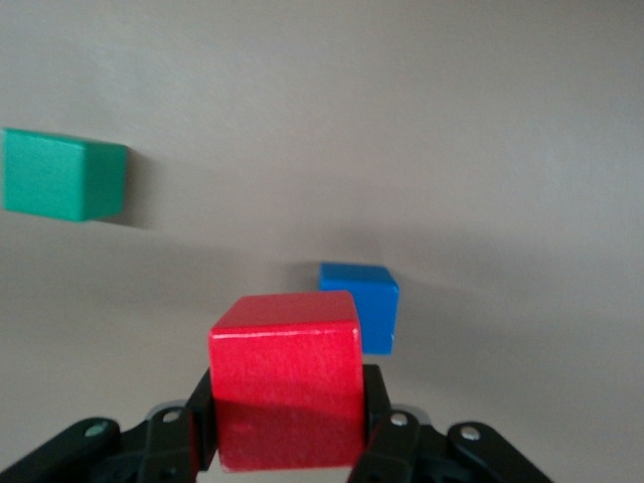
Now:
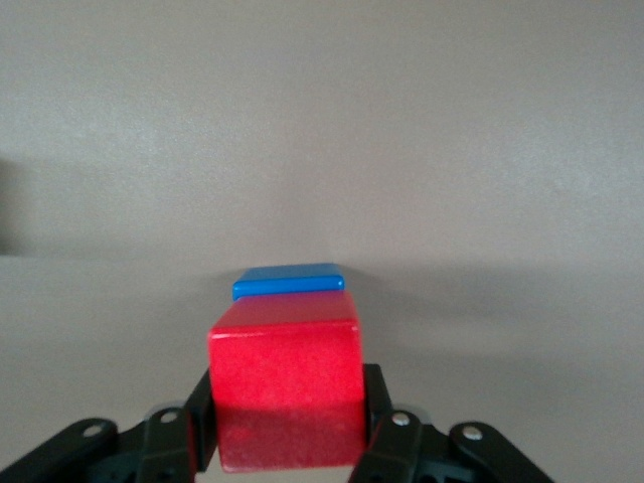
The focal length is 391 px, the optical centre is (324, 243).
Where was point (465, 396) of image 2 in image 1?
[465, 374]
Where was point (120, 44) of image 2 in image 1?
[247, 78]
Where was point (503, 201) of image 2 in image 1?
[521, 237]
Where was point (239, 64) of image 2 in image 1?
[338, 106]
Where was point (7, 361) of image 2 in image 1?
[136, 305]
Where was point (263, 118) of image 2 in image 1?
[350, 150]
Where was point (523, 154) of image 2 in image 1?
[543, 203]
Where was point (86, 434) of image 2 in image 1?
on the gripper
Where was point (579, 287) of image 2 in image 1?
[565, 307]
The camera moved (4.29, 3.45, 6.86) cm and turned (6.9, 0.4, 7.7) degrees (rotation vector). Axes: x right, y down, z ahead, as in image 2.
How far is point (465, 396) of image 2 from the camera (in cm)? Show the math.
Match in image 1: (465, 374)
Lens distortion: small
Without the rotation = (465, 374) rotated by (-6.9, -0.4, -7.7) degrees = (489, 407)
Disparity in x = 489 - 465 = 24 px
Pixels from centre = 489 - 324 = 165 px
Depth = (focal length × move right - pixels from centre × move ahead) / disparity = (391 × 4.29 - 165 × 6.86) / 24 = (1677.39 - 1131.9) / 24 = 545.49 / 24 = 22.7 cm
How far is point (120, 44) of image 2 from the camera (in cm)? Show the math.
Match in image 1: (247, 78)
Lens distortion: small
Without the rotation = (247, 78) rotated by (-6.9, -0.4, -7.7) degrees = (230, 142)
Disparity in x = 230 - 120 = 110 px
Pixels from centre = 230 - 324 = -94 px
Depth = (focal length × move right - pixels from centre × move ahead) / disparity = (391 × 4.29 - (-94) × 6.86) / 110 = (1677.39 - (-644.84)) / 110 = 2322.23 / 110 = 21.1 cm
